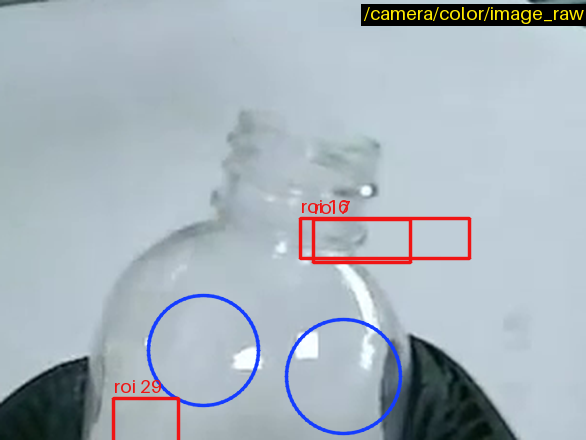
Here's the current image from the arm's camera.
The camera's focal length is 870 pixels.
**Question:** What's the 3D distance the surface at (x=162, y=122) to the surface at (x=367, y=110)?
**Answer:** Roughly 11.1 cm.

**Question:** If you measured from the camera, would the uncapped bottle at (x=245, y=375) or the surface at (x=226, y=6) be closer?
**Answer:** That would be the uncapped bottle at (x=245, y=375).

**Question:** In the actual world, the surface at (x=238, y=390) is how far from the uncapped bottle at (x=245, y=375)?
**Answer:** Around 0.2 cm, point to point.

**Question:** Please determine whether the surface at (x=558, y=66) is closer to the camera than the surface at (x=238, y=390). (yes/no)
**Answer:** no

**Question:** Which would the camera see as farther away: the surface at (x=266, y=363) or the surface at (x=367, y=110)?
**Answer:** The surface at (x=367, y=110) is the farther one.

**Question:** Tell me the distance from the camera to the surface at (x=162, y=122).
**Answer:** Roughly 44.6 cm.

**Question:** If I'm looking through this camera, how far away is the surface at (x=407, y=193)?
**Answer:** I'd say 40.8 cm.

